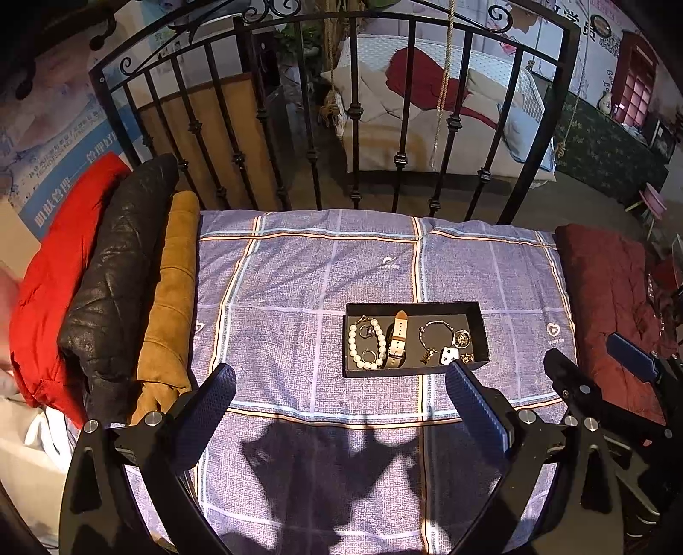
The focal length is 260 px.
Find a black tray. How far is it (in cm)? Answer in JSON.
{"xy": [461, 315], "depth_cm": 38.9}
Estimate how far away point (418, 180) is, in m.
1.327
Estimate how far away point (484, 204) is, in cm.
126.8
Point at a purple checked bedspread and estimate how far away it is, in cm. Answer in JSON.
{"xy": [316, 461], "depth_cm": 27.6}
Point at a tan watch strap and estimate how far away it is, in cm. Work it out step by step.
Pixel: (397, 347)
Edges: (393, 368), (402, 311)
Size in the image = √((402 − 393)² + (368 − 311)²) = 58 px
True size ≈ 7.6 cm
Distance = focal length × true size / size in the image = 260 × 7.6 / 58 = 34.1 cm
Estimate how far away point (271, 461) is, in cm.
27.3
